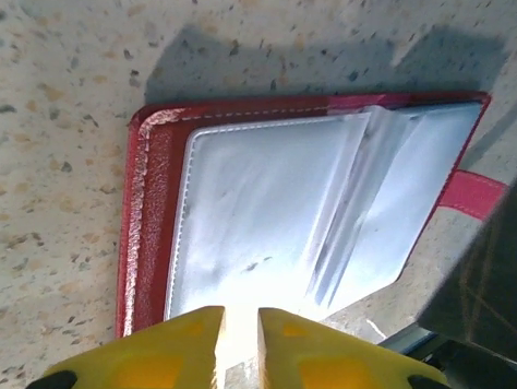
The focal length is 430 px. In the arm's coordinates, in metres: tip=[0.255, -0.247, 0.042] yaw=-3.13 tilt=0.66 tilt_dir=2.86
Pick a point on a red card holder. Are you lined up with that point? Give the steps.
Red card holder: at (161, 129)
Spot straight below the gripper: (183, 259)
Error right in the picture ≈ -0.001 m
Error up in the picture ≈ 0.038 m
Picture right, in the arm's axes = (cos(yaw), sin(yaw)) = (cos(-3.13), sin(-3.13)) = (-1.000, -0.012)
Picture up, in the arm's axes = (-sin(yaw), cos(yaw)) = (0.012, -1.000)
Move = error right · picture right + error up · picture up = -0.001 · (-1.000, -0.012) + 0.038 · (0.012, -1.000) = (0.001, -0.038) m
Target = tip + move = (0.255, -0.247) + (0.001, -0.038) = (0.256, -0.285) m
Distance to move = √(0.001² + (-0.038)²) = 0.038 m
Lined up (within 0.02 m)? 0.038 ≥ 0.02, so no
